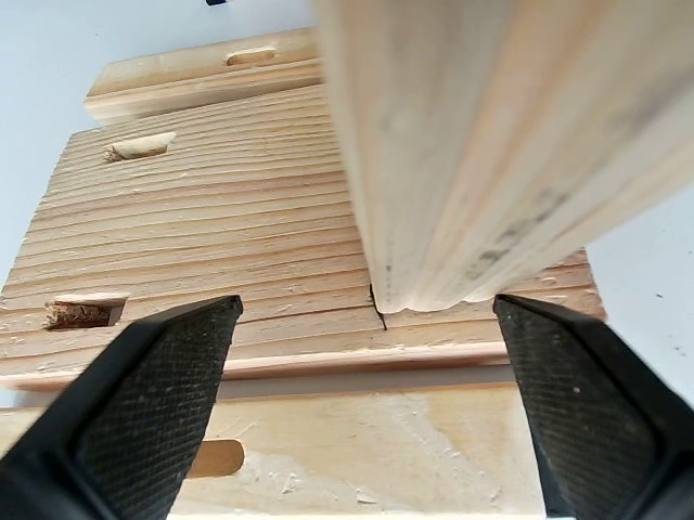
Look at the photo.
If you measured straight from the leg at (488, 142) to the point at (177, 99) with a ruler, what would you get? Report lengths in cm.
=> 20.1 centimeters
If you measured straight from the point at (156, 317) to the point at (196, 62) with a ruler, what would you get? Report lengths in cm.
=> 19.1 centimeters
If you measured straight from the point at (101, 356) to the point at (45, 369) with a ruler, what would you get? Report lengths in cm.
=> 9.7 centimeters
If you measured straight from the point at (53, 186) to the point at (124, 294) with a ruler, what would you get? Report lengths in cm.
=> 8.7 centimeters
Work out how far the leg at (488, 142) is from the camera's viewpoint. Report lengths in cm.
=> 4.6 centimeters
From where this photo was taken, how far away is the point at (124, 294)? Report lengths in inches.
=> 5.2 inches
